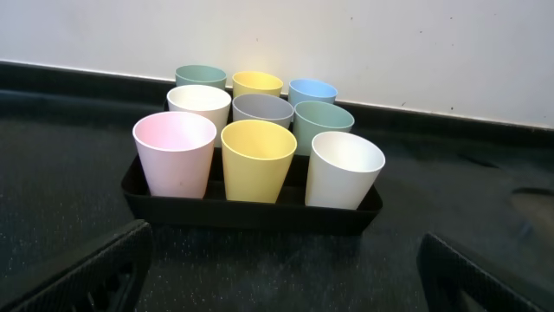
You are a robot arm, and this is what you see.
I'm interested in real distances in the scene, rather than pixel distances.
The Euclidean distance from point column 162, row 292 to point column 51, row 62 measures 44 cm.
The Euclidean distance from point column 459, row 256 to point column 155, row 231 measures 26 cm.
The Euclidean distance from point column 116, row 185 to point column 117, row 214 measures 5 cm.
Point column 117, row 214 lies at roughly 28 cm from the camera.
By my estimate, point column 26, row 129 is 38 cm from the camera.
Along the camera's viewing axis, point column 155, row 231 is 27 cm out.
